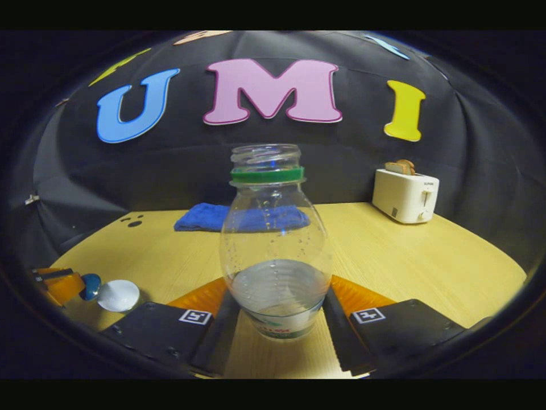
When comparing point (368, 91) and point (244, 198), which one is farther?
point (368, 91)

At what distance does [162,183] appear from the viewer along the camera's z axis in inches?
20.09

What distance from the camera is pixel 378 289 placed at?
20.8 centimetres

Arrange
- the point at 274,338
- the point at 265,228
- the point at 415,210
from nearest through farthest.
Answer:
1. the point at 265,228
2. the point at 274,338
3. the point at 415,210

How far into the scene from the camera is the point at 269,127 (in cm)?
46.2

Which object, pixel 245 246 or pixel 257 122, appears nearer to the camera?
pixel 245 246

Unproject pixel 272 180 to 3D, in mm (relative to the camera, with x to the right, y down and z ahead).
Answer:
(0, -12, 80)

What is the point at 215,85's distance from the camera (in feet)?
1.254

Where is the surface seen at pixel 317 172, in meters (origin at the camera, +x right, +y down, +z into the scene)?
(0.136, -0.116, 0.545)

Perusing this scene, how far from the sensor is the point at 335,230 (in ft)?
1.376

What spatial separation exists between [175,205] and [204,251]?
0.291m

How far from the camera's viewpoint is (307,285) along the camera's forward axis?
8.8 centimetres

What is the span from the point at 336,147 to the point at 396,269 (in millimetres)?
418

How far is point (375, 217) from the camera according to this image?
47.4 cm

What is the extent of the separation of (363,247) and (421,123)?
0.624 m

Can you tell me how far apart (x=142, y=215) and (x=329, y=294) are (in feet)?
2.398

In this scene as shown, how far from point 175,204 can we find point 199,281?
0.383m

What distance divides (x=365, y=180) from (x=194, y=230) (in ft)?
1.879

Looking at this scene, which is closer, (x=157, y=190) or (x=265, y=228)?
(x=265, y=228)

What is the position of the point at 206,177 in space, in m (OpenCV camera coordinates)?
(-0.200, -0.094, 0.517)

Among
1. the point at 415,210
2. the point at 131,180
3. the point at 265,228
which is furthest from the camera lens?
the point at 131,180

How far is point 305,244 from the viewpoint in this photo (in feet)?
0.281

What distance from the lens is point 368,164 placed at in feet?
1.765
